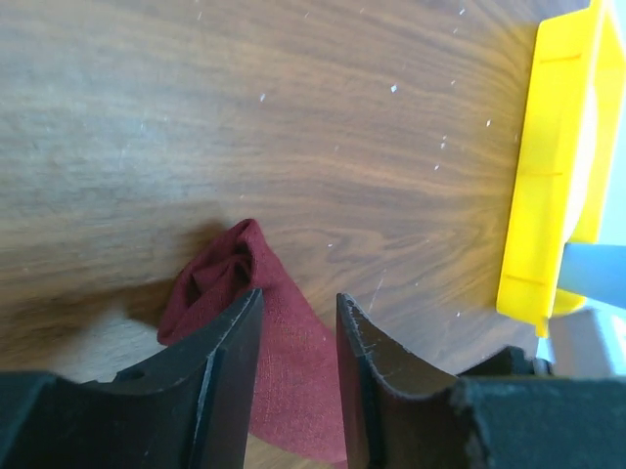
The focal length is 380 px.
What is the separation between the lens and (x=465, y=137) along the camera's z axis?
34.2cm

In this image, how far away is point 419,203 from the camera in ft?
0.99

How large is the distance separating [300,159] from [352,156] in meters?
0.04

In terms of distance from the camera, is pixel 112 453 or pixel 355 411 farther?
pixel 355 411

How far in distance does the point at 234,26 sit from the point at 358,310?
13.3cm

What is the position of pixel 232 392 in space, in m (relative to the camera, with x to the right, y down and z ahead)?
(-0.022, 0.039, 0.095)

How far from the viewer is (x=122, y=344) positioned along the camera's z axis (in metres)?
0.15

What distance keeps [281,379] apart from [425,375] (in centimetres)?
13.3

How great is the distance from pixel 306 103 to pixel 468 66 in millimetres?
198

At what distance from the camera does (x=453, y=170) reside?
334mm

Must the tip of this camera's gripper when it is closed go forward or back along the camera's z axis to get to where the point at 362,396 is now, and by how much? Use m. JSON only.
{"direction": "back", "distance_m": 0.076}

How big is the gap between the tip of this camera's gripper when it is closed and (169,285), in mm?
58

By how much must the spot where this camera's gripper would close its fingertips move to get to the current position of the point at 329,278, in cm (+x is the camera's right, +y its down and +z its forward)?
(1.4, 0.1, 8.9)

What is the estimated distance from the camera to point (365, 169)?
24.5cm

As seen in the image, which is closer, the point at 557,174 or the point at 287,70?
the point at 287,70

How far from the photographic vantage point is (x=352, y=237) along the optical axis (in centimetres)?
24.7

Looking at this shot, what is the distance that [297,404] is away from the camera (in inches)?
8.00

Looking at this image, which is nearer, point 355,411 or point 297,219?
point 355,411

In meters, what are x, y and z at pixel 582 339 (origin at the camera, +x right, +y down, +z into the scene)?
(0.118, 0.046, 0.169)

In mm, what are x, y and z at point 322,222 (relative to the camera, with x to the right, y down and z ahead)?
(2, -9, 225)

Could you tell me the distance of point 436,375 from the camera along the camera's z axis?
0.07 meters

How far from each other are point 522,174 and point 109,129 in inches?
17.30

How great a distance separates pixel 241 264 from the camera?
172mm

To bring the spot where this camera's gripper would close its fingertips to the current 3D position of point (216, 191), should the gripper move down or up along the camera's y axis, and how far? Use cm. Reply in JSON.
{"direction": "up", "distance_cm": 4.5}

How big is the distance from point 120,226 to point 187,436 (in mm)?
105

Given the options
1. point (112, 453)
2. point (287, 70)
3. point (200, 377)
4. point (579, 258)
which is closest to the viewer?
point (112, 453)

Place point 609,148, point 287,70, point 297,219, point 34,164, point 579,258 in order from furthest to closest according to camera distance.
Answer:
point 609,148, point 579,258, point 297,219, point 287,70, point 34,164
